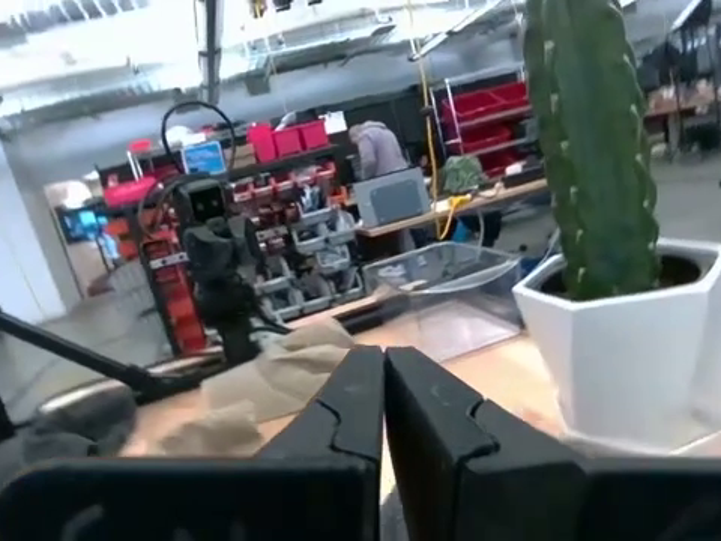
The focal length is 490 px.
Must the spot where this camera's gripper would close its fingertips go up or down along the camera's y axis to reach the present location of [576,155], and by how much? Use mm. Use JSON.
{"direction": "up", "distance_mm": 97}

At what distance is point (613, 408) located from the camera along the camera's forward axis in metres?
0.349

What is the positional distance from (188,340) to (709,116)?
4.974 metres

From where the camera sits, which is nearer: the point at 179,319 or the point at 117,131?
the point at 179,319

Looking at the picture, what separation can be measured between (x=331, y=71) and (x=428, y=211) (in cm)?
311.1

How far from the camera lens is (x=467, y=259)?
2.568 ft

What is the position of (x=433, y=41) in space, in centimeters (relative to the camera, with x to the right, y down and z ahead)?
(74.7, -237.7, 509.2)

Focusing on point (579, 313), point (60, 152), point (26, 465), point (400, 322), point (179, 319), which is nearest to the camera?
point (579, 313)

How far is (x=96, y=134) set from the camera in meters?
4.644

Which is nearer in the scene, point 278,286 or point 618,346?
point 618,346

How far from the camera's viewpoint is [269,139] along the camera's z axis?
7.888ft

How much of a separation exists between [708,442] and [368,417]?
1.229ft

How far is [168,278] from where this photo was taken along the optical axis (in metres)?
2.736

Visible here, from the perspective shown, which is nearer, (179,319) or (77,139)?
(179,319)

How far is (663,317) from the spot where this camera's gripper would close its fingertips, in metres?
0.273

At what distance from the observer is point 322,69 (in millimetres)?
5006

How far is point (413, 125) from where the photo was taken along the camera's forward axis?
16.438ft

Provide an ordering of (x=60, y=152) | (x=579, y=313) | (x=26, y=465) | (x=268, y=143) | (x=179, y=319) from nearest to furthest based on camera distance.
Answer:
1. (x=579, y=313)
2. (x=26, y=465)
3. (x=268, y=143)
4. (x=179, y=319)
5. (x=60, y=152)

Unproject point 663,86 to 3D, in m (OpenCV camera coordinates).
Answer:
(2.856, -1.742, 4.747)

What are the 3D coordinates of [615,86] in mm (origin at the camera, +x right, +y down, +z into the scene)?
(164, -119, 323)

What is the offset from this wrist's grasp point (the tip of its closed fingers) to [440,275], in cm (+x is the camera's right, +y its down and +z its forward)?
(13.2, -1.0, 73.4)

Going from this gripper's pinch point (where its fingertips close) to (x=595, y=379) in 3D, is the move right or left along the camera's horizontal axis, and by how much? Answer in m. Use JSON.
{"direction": "right", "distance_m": 0.158}

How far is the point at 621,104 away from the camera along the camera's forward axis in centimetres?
32.5

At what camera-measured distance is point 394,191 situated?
248.7cm

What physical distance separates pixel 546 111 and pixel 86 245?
5.186m

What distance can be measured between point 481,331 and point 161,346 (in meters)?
2.644

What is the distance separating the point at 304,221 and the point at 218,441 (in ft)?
6.611
